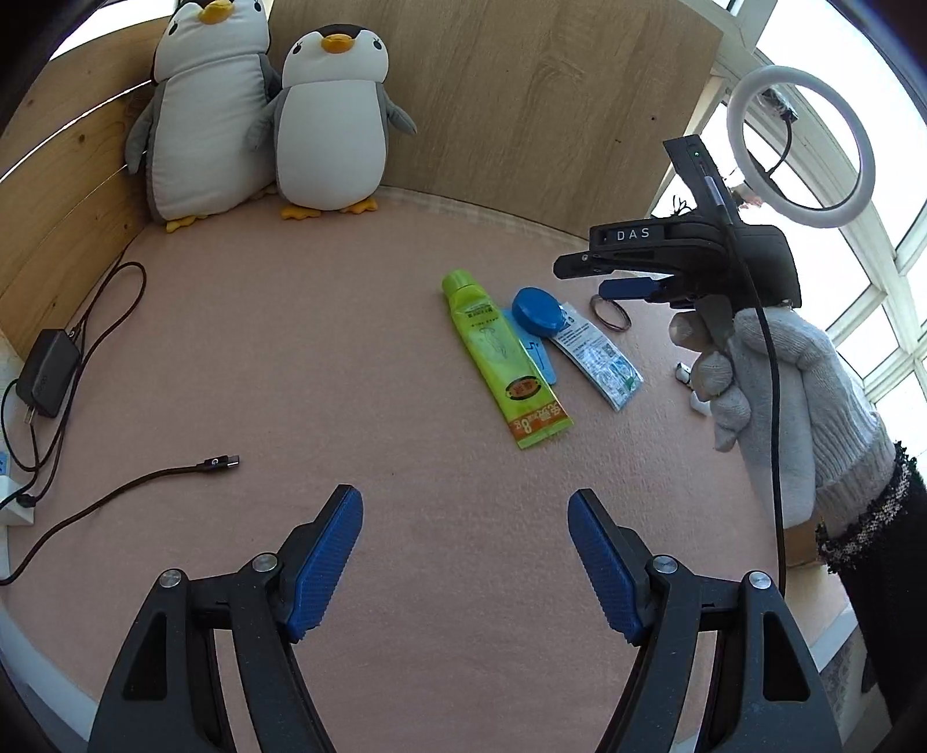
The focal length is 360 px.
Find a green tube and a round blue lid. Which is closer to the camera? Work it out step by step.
Green tube: at (529, 406), depth ≈ 25.7 cm
Round blue lid: at (536, 309), depth ≈ 30.0 cm
Comparison: 25.7 < 30.0
Closer: green tube
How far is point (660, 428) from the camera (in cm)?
29.6
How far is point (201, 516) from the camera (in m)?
0.163
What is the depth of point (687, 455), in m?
0.289
